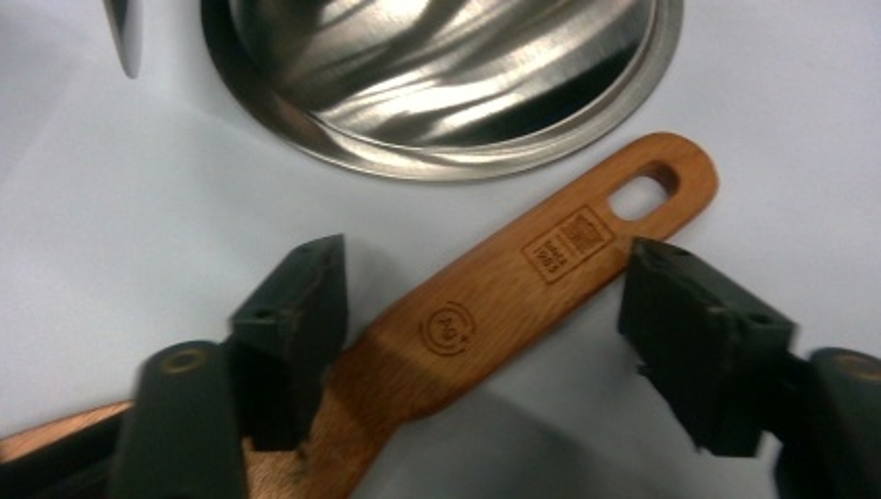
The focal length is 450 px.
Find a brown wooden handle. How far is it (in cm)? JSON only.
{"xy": [464, 323], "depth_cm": 9.8}
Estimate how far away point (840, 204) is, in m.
0.117
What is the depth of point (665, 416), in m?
0.100
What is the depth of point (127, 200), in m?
0.117
